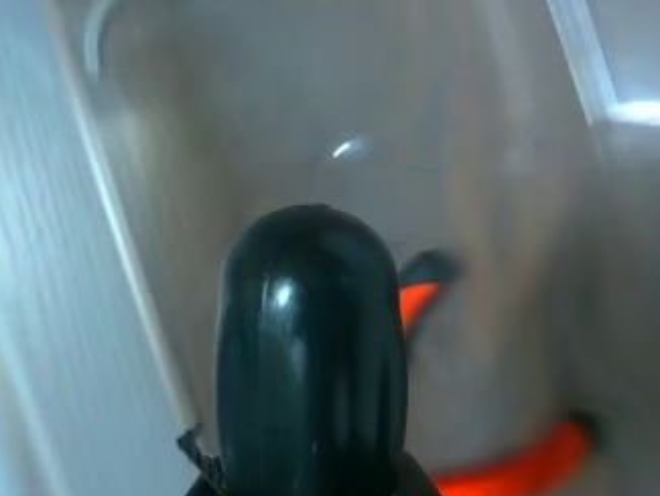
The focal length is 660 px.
dist pixel (535, 257) to the black rounded tool handle at (309, 360)?
~0.162 m

In this picture, how far from the camera is pixel (443, 122)?
~0.217 m

Can you see whether the pliers at (522, 468) or the black rounded tool handle at (309, 360) is farther from the camera?
the pliers

Is it more than 0.1 m from the camera to pixel (445, 35)?
yes

Distance from the pliers at (522, 468) to pixel (356, 326)?
~0.171 m

